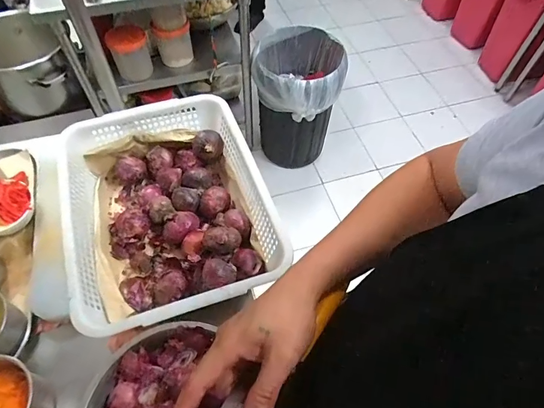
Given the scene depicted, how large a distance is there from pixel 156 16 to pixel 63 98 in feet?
1.581

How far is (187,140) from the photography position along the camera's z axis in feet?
2.321

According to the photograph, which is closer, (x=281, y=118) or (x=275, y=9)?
(x=281, y=118)

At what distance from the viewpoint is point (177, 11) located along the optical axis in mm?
1285

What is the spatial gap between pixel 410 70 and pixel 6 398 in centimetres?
249.8

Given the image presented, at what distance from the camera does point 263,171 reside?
2.008m

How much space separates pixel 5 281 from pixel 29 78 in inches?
38.50

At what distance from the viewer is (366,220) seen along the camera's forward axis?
1.429 feet

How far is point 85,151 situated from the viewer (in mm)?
667

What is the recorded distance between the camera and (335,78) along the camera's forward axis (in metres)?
1.477

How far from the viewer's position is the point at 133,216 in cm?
62.3

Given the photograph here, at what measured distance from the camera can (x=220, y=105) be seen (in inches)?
27.79

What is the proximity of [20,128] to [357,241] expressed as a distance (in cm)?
152.0

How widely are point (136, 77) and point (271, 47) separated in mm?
630

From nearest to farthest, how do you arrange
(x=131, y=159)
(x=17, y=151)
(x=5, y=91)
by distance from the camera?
(x=131, y=159) < (x=17, y=151) < (x=5, y=91)

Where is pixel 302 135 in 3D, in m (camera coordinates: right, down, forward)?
(0.145, -0.330, 1.769)

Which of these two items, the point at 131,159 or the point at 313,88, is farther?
the point at 313,88

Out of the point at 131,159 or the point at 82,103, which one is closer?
the point at 131,159

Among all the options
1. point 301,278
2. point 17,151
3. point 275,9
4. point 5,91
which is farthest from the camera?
point 275,9

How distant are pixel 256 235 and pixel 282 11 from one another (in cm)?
242.4

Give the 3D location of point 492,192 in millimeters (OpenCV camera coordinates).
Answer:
(150, -8, 253)

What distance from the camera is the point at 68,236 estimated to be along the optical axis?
54.0 centimetres

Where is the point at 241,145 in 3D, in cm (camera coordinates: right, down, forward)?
(-5.3, -10.3, 65.1)
